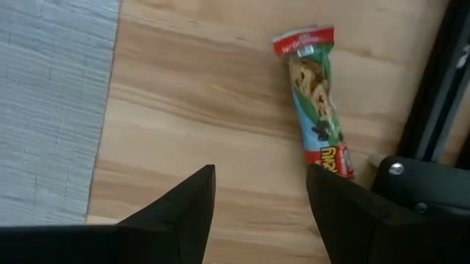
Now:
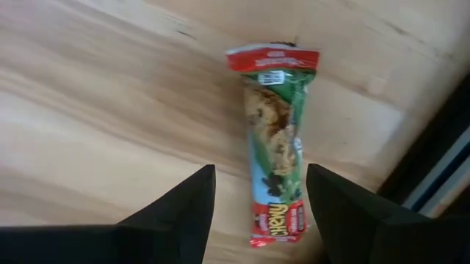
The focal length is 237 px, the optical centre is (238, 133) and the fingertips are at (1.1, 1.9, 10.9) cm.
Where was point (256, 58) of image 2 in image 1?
[293, 40]
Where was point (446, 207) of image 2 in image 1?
[462, 137]
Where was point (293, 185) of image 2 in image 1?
[336, 129]
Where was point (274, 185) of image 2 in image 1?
[322, 131]
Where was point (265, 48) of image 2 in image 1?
[296, 33]
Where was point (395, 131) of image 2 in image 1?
[400, 82]
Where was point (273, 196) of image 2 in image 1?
[323, 141]
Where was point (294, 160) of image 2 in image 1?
[332, 110]
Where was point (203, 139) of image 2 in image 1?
[261, 112]
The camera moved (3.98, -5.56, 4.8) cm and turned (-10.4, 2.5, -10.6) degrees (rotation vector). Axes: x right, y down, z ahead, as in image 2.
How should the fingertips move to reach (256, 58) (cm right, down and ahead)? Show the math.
Same point in image 1: (293, 40)
Lens distortion: small
With the camera's turn undone = (293, 40) rotated by (10.4, -2.5, 10.6) degrees = (308, 0)
Shift in y = 0 − 58 = -58 px
Pixels from centre = 0 − 133 = -133 px
Depth = (focal length × move down − pixels from centre × move ahead) ÷ shift = (237 × (-5.56) − (-133) × 4.8) ÷ (-58) = (-1317.72 − (-638.4)) ÷ (-58) = -679.32 ÷ (-58) = 11.7 cm
Right of the camera = (x − centre x) × depth ÷ focal length = (256 − 238) × 11.7 ÷ 237 = 0.9 cm
Down from the camera = (y − centre y) × depth ÷ focal length = (58 − 133) × 11.7 ÷ 237 = -3.7 cm
Offset = (right, down, depth) − fingertips = (0.9, -3.7, 11.7) − (1.1, 1.9, 10.9) = (-0.2, -5.6, 0.8) cm
Between the fingers? no
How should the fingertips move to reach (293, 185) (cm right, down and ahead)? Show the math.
Same point in image 1: (336, 129)
Lens distortion: small
With the camera's turn undone = (336, 129) rotated by (10.4, -2.5, 10.6) degrees = (328, 103)
Shift in y = 103 − 185 = -82 px
Pixels from centre = 103 − 133 = -30 px
Depth = (focal length × move down − pixels from centre × move ahead) ÷ shift = (237 × (-5.56) − (-30) × 4.8) ÷ (-82) = (-1317.72 − (-144)) ÷ (-82) = -1173.72 ÷ (-82) = 14.3 cm
Right of the camera = (x − centre x) × depth ÷ focal length = (293 − 238) × 14.3 ÷ 237 = 3.3 cm
Down from the camera = (y − centre y) × depth ÷ focal length = (185 − 133) × 14.3 ÷ 237 = 3.1 cm
Offset = (right, down, depth) − fingertips = (3.3, 3.1, 14.3) − (1.1, 1.9, 10.9) = (2.2, 1.2, 3.4) cm
Between the fingers? no
